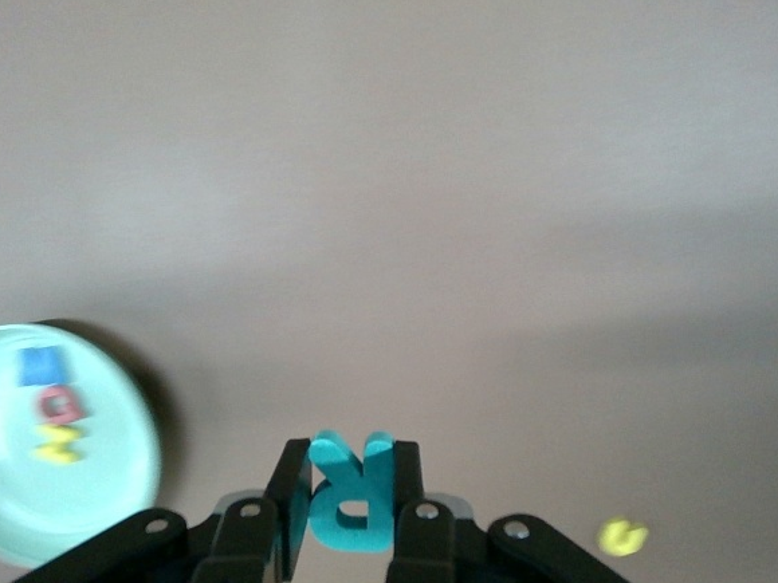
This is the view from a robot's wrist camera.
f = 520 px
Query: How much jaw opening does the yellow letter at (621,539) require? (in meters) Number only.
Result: 0.035
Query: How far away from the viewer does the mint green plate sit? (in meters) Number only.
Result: 0.418
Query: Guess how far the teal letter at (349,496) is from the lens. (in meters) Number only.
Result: 0.147
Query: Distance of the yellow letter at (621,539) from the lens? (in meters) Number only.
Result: 0.380
